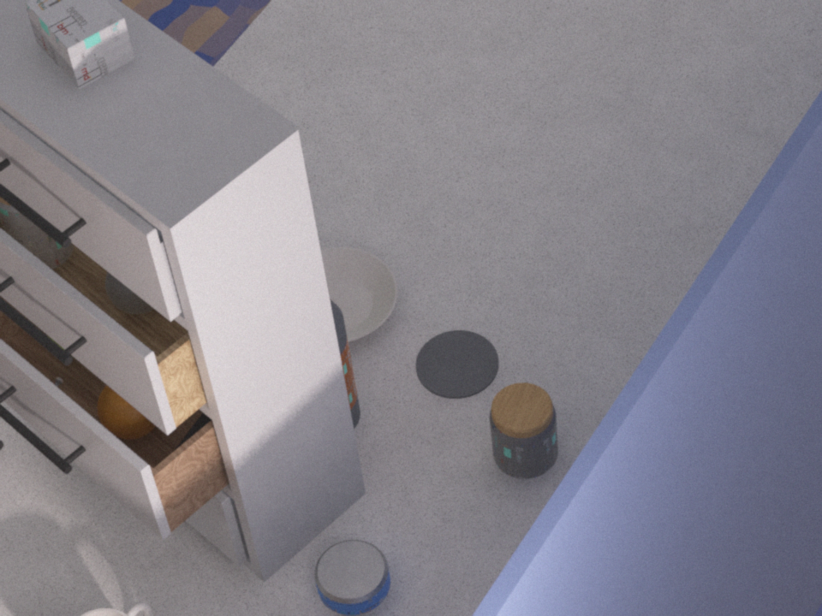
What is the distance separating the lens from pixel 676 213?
9.397 feet

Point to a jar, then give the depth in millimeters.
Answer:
[523,430], 2554 millimeters

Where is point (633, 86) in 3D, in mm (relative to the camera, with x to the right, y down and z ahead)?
(302, -300, 3009)

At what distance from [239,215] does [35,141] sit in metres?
0.222

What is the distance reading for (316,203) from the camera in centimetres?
292.9

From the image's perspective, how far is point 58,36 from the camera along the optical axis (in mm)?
2167

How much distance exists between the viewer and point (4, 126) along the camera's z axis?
2.207 metres

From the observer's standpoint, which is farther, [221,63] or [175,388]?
[221,63]

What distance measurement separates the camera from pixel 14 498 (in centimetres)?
267.7

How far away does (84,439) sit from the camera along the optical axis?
2.393 m

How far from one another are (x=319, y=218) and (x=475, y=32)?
390mm

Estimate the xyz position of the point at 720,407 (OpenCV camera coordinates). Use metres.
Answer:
(0.355, 0.115, 2.546)

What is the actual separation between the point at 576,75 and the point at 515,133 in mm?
132

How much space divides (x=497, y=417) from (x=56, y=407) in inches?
20.19

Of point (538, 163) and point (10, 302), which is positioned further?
point (538, 163)

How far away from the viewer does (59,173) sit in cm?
217.2

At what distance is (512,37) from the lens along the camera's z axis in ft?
10.131

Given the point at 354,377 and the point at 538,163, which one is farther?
the point at 538,163
